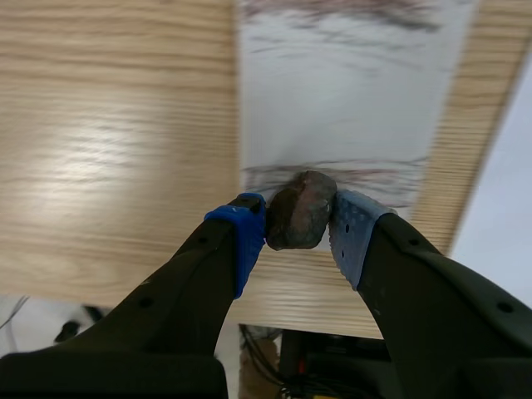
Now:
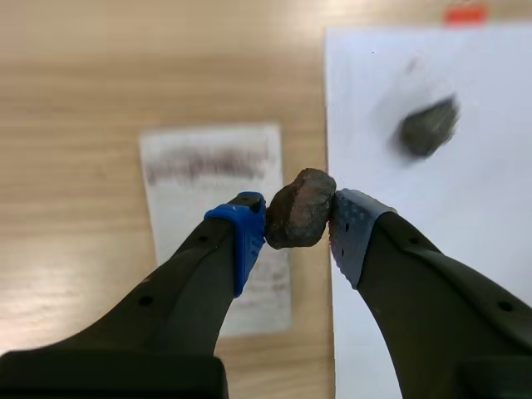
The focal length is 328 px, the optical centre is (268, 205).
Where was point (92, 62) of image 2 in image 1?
out of view
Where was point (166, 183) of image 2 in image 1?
[278, 20]
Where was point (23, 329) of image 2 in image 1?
[80, 193]
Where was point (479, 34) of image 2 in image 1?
out of view
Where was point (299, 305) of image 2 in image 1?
hidden
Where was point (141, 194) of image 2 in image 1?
[234, 35]
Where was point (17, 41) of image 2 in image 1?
out of view
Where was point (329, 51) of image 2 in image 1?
out of view
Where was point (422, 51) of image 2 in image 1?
out of view
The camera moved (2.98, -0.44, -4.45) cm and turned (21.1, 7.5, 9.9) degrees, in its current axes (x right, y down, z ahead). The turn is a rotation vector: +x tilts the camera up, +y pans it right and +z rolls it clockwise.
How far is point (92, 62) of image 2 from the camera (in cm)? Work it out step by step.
Match in image 1: out of view, so can't triangulate
Depth by eye ≈ 14.1 cm
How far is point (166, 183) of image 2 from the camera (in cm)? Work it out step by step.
Match in image 1: (278, 20)
Lens distortion: small
With the camera's turn undone = (278, 20) rotated by (-21.1, -7.5, -9.9) degrees = (217, 160)
Disparity in x = 217 - 166 = 51 px
Pixels from centre = 217 - 268 = -51 px
Depth = (focal length · move right - pixels from centre · move ahead) / disparity = (328 · 2.98 - (-51) · (-4.45)) / 51 = (977.44 - 226.95) / 51 = 750.49 / 51 = 14.7 cm
